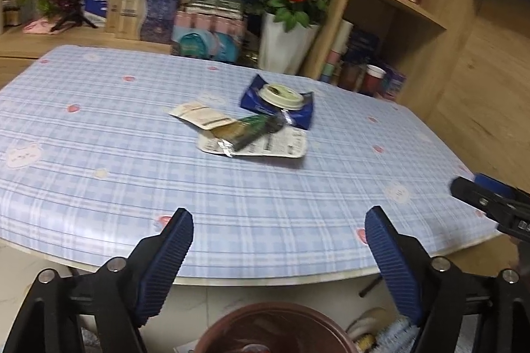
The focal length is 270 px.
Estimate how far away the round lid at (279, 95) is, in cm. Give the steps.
Real size ≈ 8.9 cm
Edges: (261, 89), (303, 104)
Apparent size = sqrt((303 - 261)^2 + (104 - 89)^2) = 45 px
Distance from the camera = focal length * real size / apparent size = 270 * 8.9 / 45 = 53.4 cm
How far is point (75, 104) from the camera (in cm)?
38.3
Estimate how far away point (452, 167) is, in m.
0.629
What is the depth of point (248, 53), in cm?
93.1
